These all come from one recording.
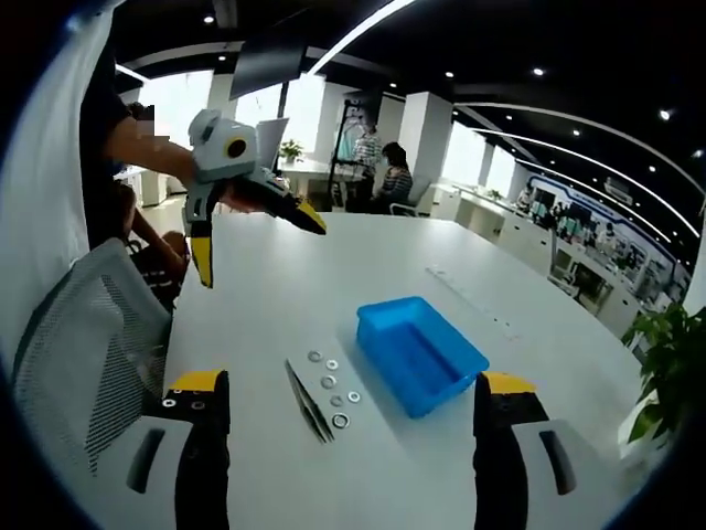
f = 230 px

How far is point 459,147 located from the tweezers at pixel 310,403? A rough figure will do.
Approx. 5.7m
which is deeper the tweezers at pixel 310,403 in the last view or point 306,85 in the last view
Point 306,85 in the last view
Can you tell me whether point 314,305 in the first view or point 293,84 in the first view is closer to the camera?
Point 314,305 in the first view
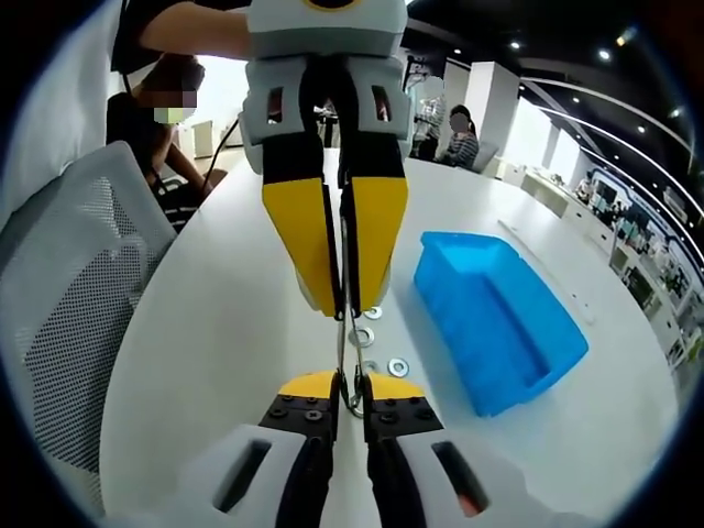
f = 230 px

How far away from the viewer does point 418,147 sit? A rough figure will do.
Approx. 2.1m
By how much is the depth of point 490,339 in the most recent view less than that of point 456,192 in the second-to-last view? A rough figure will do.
2.8m
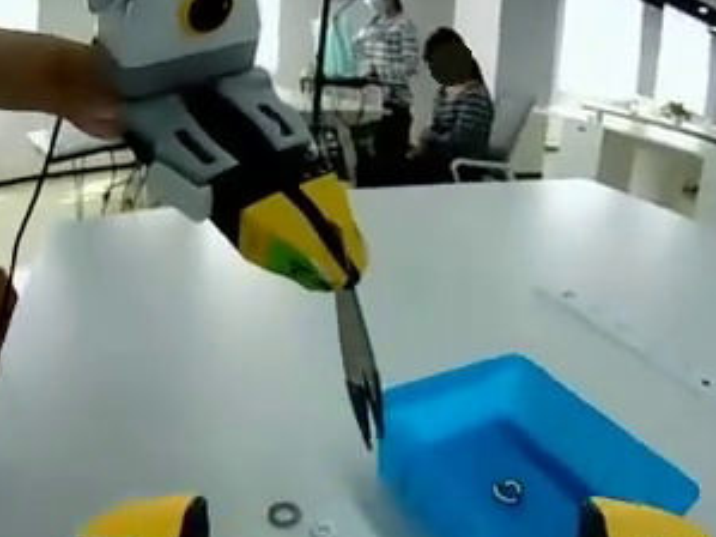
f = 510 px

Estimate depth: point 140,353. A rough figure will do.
Approx. 0.4m
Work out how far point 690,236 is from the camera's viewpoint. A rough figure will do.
Approx. 0.8m
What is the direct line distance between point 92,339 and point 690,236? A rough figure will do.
Approx. 0.9m
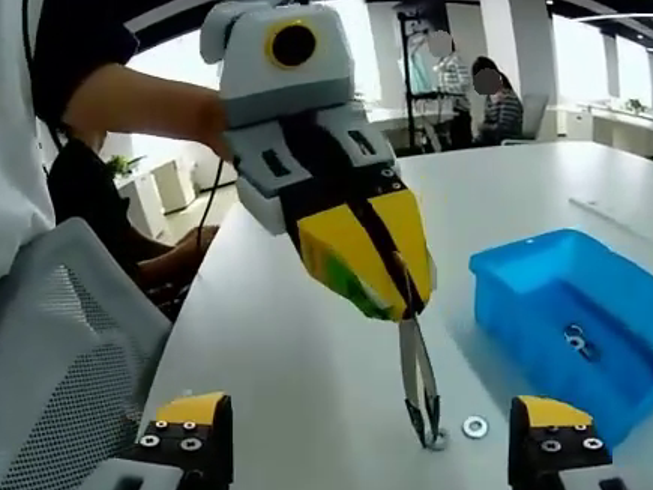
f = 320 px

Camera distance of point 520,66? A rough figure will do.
Approx. 3.0m
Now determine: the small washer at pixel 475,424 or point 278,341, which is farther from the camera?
Point 278,341
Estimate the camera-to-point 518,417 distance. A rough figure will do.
Approx. 0.1m
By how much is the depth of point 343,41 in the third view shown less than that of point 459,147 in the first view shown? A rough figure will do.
2.5m
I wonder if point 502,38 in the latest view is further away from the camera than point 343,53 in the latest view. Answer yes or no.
Yes
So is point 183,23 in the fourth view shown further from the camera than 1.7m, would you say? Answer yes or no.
Yes
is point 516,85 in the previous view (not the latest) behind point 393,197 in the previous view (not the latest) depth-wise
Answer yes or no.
Yes
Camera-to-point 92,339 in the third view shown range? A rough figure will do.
Approx. 0.4m
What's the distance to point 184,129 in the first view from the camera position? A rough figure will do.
Approx. 2.8m
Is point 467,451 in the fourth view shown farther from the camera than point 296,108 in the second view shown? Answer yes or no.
Yes
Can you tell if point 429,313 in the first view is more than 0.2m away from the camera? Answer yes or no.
Yes
